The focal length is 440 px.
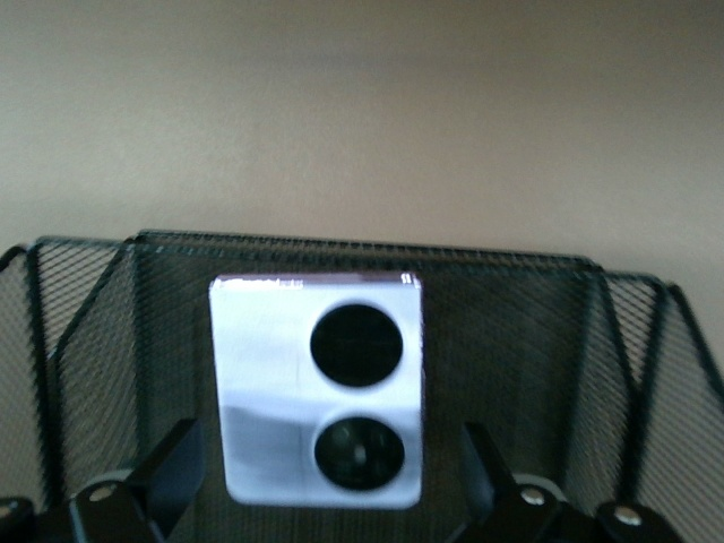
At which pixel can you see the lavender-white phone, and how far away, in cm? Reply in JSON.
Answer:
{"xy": [320, 388], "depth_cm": 15.2}

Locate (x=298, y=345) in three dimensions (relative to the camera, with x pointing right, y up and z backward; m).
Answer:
(-0.023, -0.025, -0.151)

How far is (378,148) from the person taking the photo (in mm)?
225

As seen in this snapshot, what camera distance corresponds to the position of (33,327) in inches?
6.73

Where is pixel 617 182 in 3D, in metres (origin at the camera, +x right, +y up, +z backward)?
(0.127, 0.046, -0.219)

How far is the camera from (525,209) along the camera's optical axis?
0.22 meters

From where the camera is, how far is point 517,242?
226 mm

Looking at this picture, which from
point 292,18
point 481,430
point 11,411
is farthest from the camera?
point 292,18

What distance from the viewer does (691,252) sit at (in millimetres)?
222

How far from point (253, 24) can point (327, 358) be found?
0.18 meters

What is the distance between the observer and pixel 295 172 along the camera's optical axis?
22.9 centimetres

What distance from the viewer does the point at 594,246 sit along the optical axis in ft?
0.73

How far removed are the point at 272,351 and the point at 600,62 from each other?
0.674 ft

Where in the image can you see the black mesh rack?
(508, 306)

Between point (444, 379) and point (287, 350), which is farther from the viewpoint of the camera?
point (444, 379)

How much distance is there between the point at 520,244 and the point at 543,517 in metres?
0.15

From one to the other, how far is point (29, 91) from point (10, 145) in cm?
3.2

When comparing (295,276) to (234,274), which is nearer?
(295,276)

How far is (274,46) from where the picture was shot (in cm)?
22.2
